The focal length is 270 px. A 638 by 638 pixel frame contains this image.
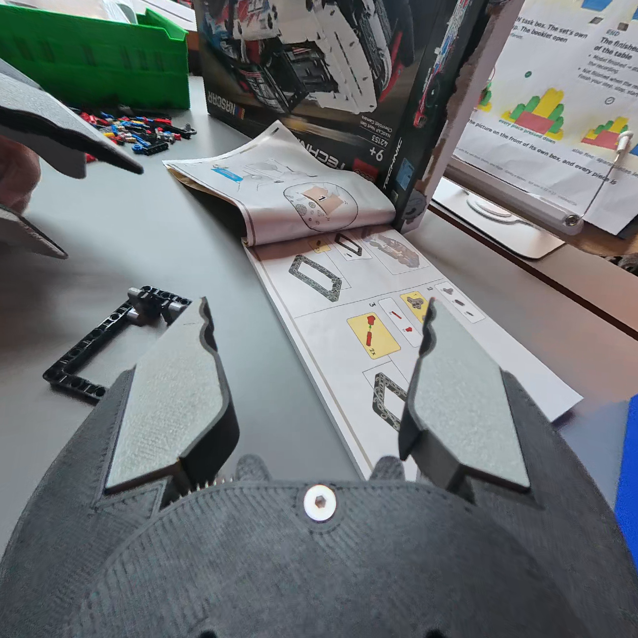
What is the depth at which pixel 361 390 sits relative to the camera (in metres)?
0.190

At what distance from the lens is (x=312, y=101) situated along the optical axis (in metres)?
0.363

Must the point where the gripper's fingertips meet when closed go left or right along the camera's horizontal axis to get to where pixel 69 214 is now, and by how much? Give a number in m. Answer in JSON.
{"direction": "left", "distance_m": 0.242}

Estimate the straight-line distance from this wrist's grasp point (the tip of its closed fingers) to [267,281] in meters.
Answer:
0.104

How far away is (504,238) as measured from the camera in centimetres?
39.0

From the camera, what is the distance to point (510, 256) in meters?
0.366

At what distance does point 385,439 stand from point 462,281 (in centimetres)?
21.7

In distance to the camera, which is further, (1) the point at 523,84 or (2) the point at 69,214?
(1) the point at 523,84

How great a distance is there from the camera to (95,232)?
0.250 metres

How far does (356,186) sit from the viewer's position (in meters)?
0.326

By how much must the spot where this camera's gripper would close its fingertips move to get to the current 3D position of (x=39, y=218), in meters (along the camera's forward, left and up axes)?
(0.096, 0.260, 0.080)

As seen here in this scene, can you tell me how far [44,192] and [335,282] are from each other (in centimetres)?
31.1

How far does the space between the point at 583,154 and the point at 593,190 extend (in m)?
0.041

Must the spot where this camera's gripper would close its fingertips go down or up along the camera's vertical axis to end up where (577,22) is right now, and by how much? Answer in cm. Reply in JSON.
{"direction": "up", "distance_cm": 29.6}

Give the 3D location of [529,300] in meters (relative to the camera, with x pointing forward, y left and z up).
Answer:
(0.305, -0.240, 0.021)

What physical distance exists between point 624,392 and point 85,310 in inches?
17.93

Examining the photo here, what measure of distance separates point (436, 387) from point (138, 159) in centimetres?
44.8

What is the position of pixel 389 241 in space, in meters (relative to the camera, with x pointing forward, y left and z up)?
(0.321, -0.084, 0.094)

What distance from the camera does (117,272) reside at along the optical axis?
225 millimetres

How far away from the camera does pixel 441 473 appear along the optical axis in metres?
0.064

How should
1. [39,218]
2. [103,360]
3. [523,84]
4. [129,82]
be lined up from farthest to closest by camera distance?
[129,82], [523,84], [39,218], [103,360]

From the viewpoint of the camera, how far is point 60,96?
1.308 feet

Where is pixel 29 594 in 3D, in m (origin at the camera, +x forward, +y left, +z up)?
(0.042, 0.046, -0.043)

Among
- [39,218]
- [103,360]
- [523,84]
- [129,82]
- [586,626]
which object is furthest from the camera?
[129,82]

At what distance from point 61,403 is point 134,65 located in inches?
20.90

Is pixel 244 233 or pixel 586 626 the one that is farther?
pixel 244 233
